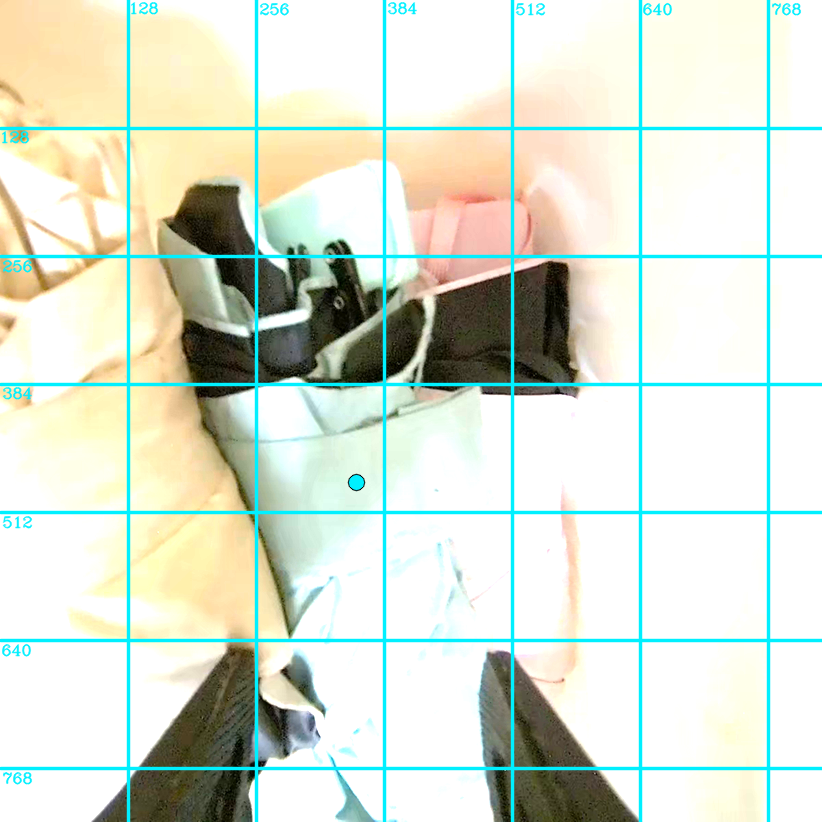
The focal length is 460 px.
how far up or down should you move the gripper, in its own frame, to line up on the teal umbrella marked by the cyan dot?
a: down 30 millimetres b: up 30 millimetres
b
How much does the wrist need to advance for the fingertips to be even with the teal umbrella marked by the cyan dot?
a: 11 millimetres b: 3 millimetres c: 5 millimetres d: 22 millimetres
d
